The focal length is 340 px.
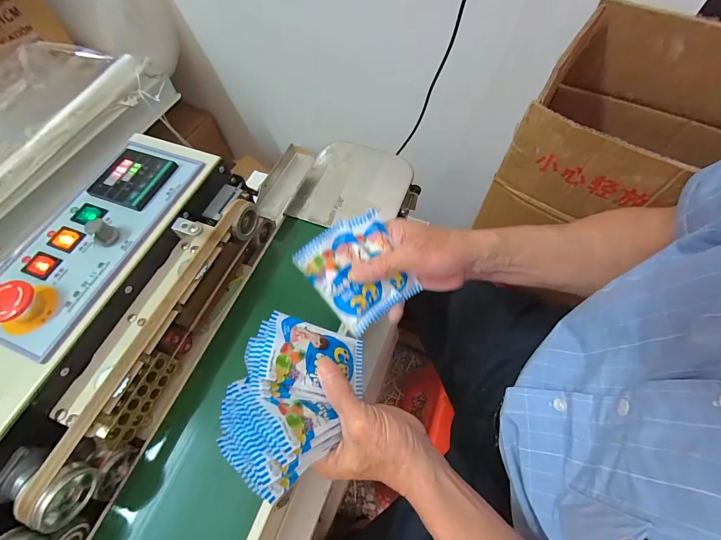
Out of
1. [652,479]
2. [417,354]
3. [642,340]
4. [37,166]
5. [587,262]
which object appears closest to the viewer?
[652,479]

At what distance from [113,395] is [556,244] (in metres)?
0.439

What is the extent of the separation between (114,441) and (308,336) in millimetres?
215

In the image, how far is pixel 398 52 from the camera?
0.784m

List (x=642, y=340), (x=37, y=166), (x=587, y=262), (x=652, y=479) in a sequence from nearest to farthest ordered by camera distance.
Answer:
(x=652, y=479) → (x=642, y=340) → (x=587, y=262) → (x=37, y=166)

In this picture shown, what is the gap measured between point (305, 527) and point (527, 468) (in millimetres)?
304

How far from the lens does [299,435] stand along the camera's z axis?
0.851ft

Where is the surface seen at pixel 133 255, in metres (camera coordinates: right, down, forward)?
(-0.234, -0.015, 0.352)

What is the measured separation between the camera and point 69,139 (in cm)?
75.9

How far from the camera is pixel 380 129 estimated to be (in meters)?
1.105

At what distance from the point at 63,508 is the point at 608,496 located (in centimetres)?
42.3

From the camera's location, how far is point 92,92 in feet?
2.563

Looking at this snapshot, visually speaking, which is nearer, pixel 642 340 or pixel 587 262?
pixel 642 340

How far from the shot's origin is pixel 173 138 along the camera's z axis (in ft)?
3.114

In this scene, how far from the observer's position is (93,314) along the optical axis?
12.82 inches

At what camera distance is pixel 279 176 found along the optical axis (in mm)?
484

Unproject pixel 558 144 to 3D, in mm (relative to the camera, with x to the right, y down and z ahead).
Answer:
(236, -151, 408)

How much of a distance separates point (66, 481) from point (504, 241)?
0.444 metres

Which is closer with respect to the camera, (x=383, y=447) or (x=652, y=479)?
(x=652, y=479)

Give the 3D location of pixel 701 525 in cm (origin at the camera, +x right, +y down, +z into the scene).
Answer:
(15.7, 11.7, 15.7)

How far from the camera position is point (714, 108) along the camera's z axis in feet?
1.746

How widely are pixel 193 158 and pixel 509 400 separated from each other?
44.7cm

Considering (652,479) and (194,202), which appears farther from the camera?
(194,202)
